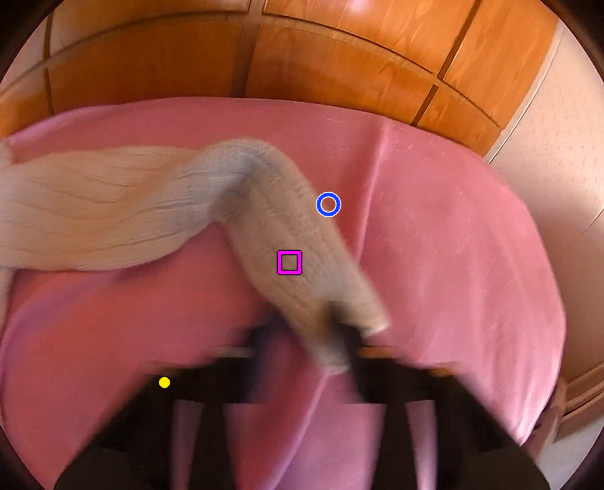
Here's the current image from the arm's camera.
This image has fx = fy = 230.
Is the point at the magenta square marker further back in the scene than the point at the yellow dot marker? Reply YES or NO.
YES.
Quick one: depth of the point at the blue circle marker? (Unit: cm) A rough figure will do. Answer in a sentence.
Relative to the camera, the point at the blue circle marker sits at a depth of 19 centimeters.
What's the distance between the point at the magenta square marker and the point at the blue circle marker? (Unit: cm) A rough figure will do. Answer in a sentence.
As the crow flies, the point at the magenta square marker to the point at the blue circle marker is 8 centimeters.
